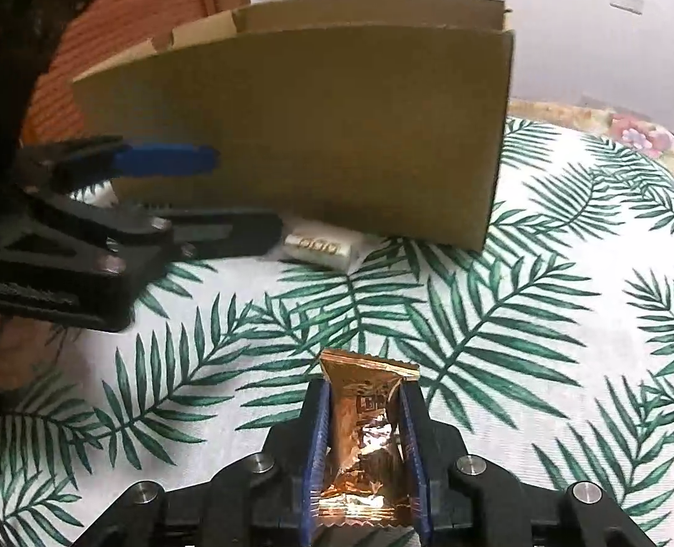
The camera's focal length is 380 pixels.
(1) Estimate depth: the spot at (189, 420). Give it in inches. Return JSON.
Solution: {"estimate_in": 6.1}
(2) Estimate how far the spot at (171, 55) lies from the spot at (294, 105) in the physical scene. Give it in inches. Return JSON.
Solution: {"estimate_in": 3.2}
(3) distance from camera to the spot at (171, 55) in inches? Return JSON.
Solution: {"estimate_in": 6.9}
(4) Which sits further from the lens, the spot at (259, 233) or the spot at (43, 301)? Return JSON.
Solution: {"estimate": "spot at (259, 233)"}
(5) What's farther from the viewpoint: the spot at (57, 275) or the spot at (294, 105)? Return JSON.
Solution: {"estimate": "spot at (294, 105)"}
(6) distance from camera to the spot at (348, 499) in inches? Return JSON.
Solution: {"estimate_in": 3.4}
